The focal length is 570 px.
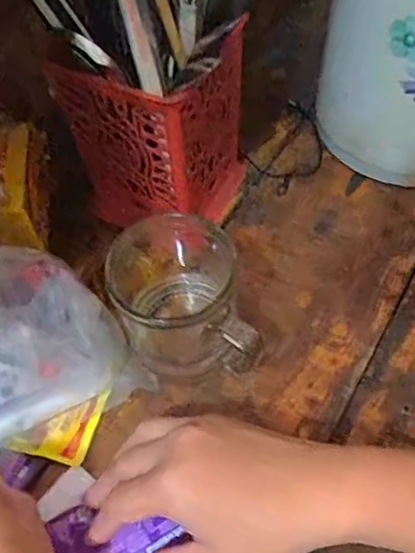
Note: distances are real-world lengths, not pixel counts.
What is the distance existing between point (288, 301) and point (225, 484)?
16.8 cm

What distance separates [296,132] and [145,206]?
0.160m

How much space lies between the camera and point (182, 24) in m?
0.329

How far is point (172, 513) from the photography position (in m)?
0.268

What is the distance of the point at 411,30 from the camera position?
1.164 feet

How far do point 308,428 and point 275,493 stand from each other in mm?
94

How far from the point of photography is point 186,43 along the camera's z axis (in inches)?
13.50

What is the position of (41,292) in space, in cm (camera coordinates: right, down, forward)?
(-9.7, 0.9, 33.7)

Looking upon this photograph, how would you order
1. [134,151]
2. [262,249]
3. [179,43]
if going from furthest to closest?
[262,249] > [134,151] > [179,43]

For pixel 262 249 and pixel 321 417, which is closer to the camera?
pixel 321 417

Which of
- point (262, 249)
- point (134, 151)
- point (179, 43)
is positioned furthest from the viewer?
point (262, 249)

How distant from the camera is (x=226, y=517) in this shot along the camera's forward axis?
26.5cm

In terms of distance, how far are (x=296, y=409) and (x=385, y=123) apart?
0.213 metres

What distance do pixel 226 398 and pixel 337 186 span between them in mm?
199

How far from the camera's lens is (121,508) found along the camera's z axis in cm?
28.7

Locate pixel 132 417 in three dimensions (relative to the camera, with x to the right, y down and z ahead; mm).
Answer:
(-48, 90, 365)

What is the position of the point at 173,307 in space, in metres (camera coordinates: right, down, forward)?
(-0.024, 0.022, 0.402)

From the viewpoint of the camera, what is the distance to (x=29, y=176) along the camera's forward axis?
0.421m

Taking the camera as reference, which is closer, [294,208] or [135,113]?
[135,113]

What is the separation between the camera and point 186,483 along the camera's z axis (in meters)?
0.268

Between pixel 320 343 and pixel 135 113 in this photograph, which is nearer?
pixel 135 113

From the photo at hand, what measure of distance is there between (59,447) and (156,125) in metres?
0.207

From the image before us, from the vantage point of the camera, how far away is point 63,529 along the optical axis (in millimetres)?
326
